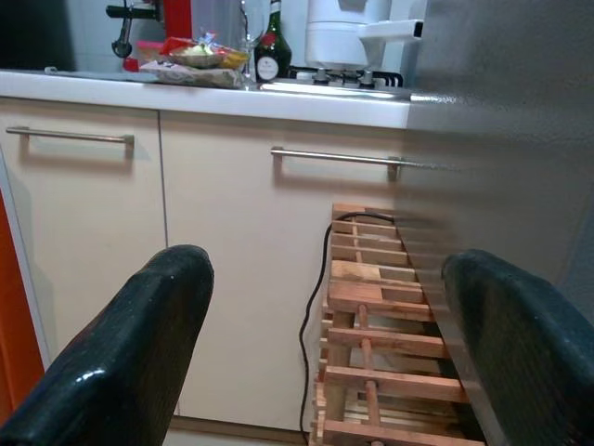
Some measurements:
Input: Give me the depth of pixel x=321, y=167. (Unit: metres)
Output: 0.601 metres
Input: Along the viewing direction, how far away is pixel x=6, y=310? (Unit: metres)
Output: 0.756 metres
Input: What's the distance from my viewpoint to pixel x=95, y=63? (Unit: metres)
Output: 1.092 metres
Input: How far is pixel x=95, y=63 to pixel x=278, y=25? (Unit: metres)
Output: 0.564 metres
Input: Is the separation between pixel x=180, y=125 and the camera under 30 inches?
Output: yep
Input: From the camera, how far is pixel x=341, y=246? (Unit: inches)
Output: 18.6 inches
